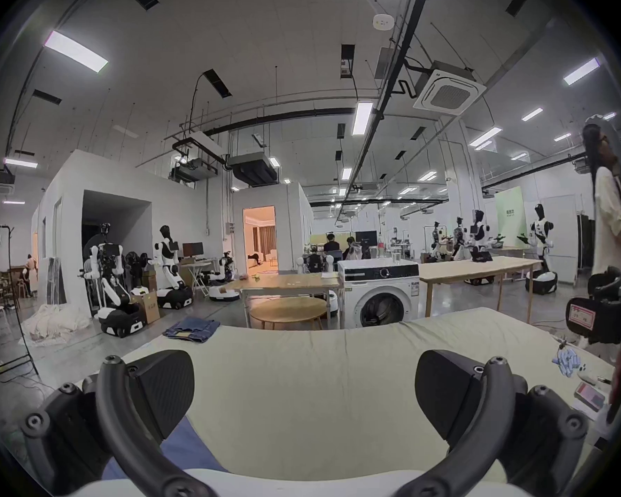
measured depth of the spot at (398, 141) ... 7.13 meters.
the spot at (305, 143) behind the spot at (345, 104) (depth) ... 2.79 meters.
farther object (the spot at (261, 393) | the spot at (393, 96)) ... The spot at (393, 96).
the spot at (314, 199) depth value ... 8.56 meters.
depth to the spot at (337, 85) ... 4.02 meters.
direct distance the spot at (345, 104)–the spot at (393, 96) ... 1.45 meters.
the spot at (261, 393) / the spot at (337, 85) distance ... 5.93 meters.
